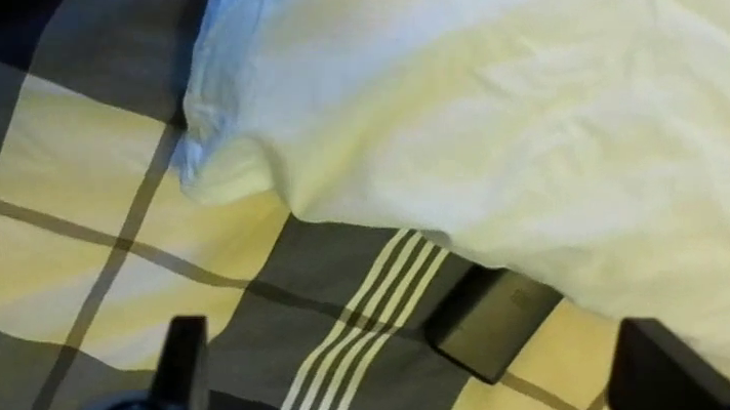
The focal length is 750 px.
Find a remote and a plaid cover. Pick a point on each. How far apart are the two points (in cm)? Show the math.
Remote: at (496, 324), depth ≈ 44.0 cm
Plaid cover: at (43, 224), depth ≈ 41.7 cm
Gap in the image plane ≈ 26.4 cm
Depth gap = 44.0 − 41.7 = 2.3 cm
Straight-line distance = √(gap in the image plane² + depth gap²) = √(26.4² + 2.3²) = 26.5 cm
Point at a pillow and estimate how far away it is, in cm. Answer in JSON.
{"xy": [586, 101], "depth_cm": 31.4}
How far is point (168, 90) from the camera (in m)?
0.384
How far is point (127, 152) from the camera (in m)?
0.399
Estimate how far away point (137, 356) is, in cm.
45.3
